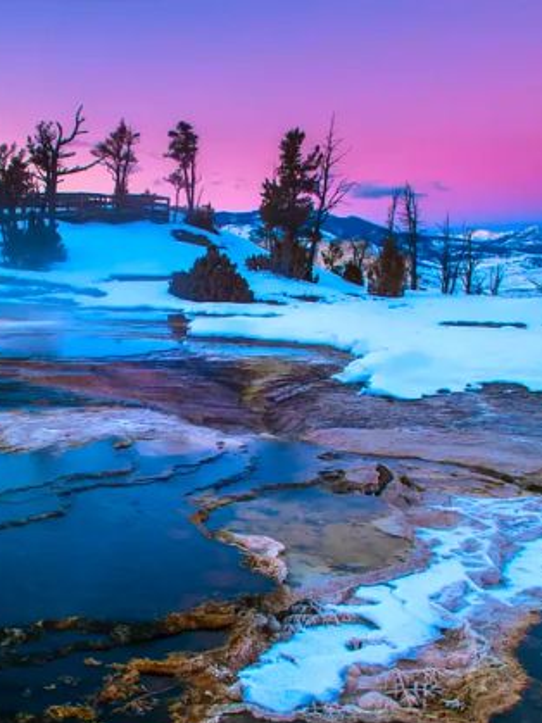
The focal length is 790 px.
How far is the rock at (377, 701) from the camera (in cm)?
377.0
